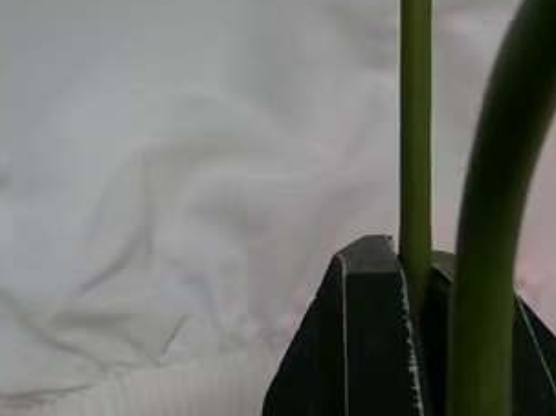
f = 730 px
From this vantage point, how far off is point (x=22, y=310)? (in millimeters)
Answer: 160 millimetres.
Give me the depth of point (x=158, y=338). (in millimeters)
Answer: 176 millimetres.
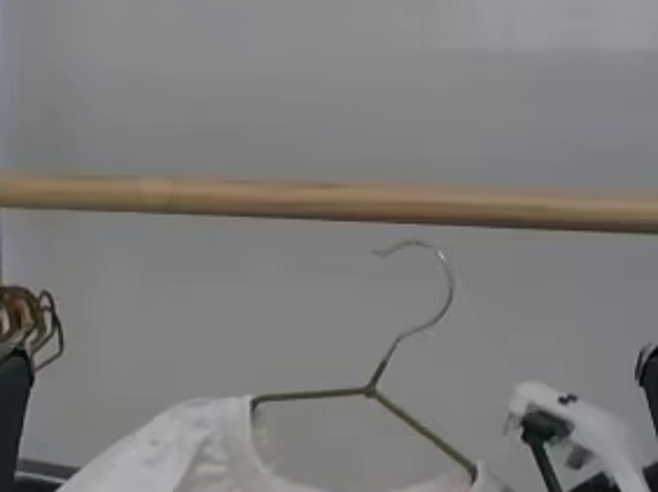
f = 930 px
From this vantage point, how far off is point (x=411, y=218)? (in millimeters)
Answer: 663 millimetres.
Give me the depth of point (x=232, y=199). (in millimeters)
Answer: 695 millimetres.
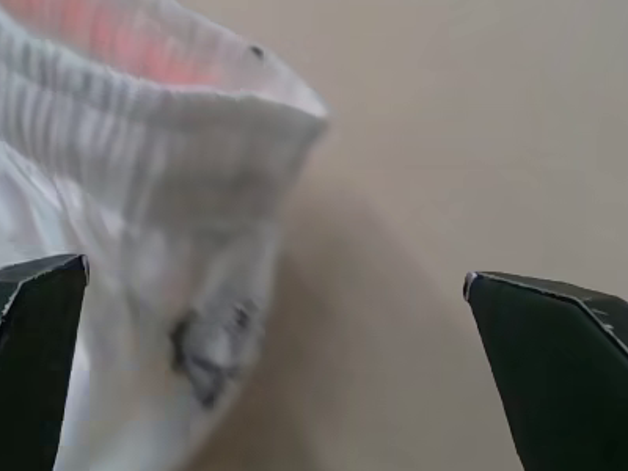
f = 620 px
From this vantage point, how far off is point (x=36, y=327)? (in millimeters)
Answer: 73 millimetres.
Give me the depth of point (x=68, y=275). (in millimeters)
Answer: 87 millimetres.
